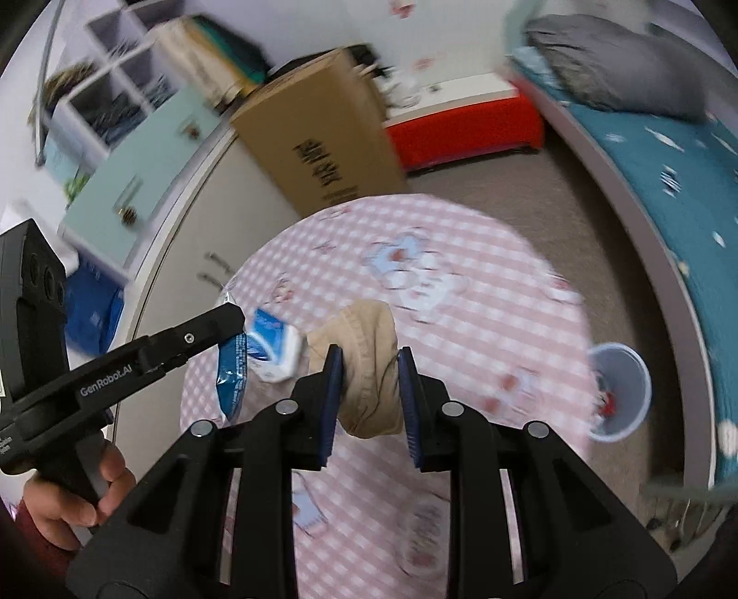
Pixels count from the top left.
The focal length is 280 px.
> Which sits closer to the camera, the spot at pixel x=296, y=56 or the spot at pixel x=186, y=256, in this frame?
The spot at pixel x=186, y=256
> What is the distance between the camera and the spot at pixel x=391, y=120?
119 centimetres
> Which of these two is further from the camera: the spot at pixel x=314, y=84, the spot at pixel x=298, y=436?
The spot at pixel x=314, y=84
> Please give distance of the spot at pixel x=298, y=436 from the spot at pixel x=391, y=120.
140 centimetres
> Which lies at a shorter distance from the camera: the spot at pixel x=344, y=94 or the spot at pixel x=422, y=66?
The spot at pixel x=344, y=94
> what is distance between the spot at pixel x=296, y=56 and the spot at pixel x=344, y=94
77 centimetres
